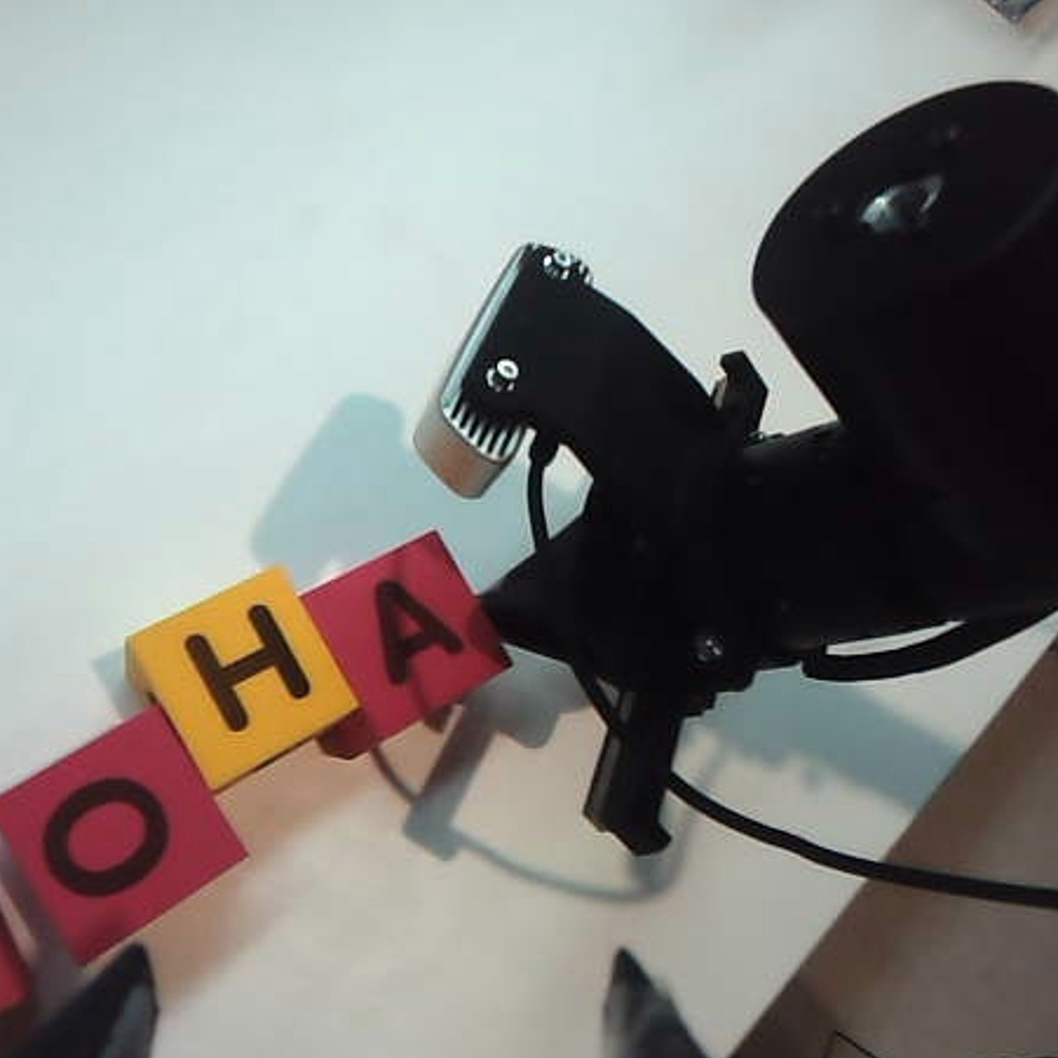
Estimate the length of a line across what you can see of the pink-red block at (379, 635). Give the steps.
Physical span ≈ 5.0 cm
Endpoints: (345, 573), (423, 715)
Span in the image = √((423 − 345)² + (715 − 573)²) = 162 px
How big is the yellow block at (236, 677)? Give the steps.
Physical span ≈ 4.9 cm
Endpoints: (169, 715), (318, 631)
Span in the image = √((318 − 169)² + (715 − 631)²) = 171 px
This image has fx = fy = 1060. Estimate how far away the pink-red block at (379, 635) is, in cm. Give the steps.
Distance from the camera = focal length × physical span ÷ span in the image = 1060 × 5.0 ÷ 162 = 32.7 cm
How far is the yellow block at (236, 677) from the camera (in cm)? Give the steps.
Distance from the camera = focal length × physical span ÷ span in the image = 1060 × 4.9 ÷ 171 = 30.4 cm
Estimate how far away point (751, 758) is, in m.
0.410
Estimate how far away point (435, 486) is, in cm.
40.3
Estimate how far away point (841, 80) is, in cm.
53.5
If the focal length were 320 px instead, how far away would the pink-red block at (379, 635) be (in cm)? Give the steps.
Distance from the camera = focal length × physical span ÷ span in the image = 320 × 5.0 ÷ 162 = 9.9 cm
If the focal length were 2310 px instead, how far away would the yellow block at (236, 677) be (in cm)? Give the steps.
Distance from the camera = focal length × physical span ÷ span in the image = 2310 × 4.9 ÷ 171 = 66.2 cm
